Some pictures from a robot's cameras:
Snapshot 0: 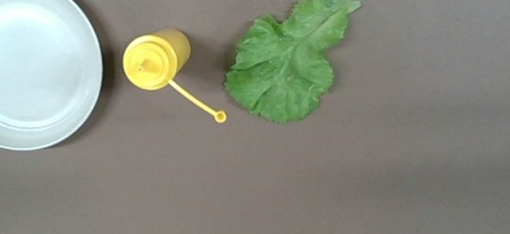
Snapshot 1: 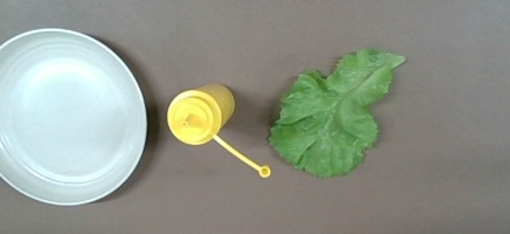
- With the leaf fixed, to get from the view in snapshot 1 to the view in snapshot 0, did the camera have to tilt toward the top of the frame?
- no
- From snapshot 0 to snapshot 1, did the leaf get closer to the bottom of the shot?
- yes
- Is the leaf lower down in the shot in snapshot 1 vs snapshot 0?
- yes
